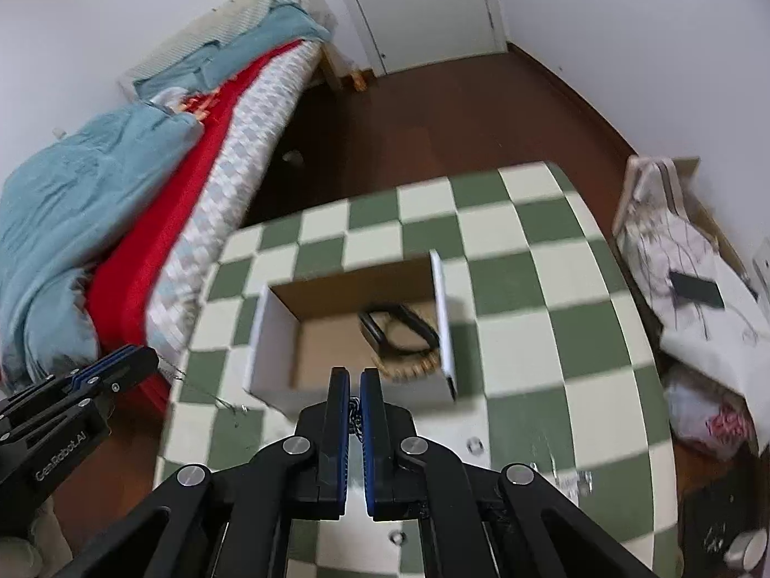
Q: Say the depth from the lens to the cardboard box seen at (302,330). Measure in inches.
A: 15.5 inches
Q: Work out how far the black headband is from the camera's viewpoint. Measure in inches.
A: 12.3 inches
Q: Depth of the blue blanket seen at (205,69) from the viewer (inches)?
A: 62.4 inches
